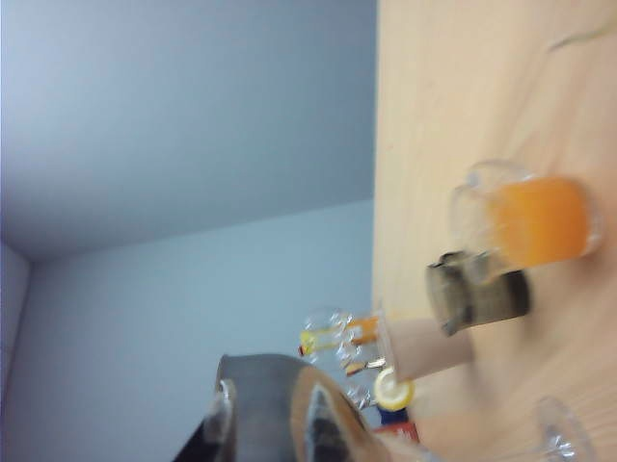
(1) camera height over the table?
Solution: 6.0 inches
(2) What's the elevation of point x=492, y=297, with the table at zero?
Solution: 1.1 inches
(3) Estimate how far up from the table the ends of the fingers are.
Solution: 6.6 inches
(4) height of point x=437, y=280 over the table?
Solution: 2.1 inches
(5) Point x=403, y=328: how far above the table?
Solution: 2.7 inches
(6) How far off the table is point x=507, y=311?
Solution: 0.7 inches
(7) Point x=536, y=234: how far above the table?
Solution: 1.4 inches
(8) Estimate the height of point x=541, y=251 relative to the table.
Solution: 1.3 inches
